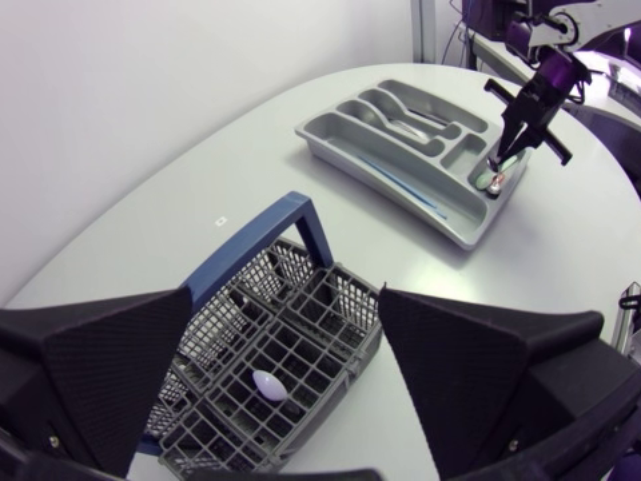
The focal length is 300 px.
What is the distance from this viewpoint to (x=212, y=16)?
0.498 meters

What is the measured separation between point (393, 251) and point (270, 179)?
255 millimetres

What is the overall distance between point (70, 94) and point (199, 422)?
0.585 meters

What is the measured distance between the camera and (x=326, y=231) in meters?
0.440

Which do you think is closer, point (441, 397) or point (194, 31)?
point (441, 397)

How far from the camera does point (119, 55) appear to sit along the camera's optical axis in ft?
1.333

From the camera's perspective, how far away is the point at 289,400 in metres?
0.200

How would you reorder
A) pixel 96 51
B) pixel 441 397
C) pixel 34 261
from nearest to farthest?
pixel 441 397 → pixel 96 51 → pixel 34 261

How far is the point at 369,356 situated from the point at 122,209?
0.564 m

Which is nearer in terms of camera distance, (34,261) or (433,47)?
(34,261)

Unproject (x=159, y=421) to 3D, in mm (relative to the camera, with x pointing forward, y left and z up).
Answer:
(191, 125, -153)

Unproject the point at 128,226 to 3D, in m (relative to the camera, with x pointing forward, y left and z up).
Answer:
(0.505, 0.371, 0.022)

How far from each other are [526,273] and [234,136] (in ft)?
2.058

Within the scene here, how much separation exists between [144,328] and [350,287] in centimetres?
21.0

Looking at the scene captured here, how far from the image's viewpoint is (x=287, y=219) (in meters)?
0.184

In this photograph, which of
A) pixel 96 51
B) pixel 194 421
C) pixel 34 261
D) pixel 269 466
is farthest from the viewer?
pixel 34 261

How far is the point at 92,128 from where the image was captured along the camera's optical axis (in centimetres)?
44.5

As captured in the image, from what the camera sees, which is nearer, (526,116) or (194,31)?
(526,116)

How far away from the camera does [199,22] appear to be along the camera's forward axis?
0.486 metres

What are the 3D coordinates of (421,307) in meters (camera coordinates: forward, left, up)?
(0.083, -0.029, -0.020)

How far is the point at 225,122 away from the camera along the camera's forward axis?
2.243ft

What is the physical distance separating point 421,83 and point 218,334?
2.460 feet

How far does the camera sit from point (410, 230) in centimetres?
42.1
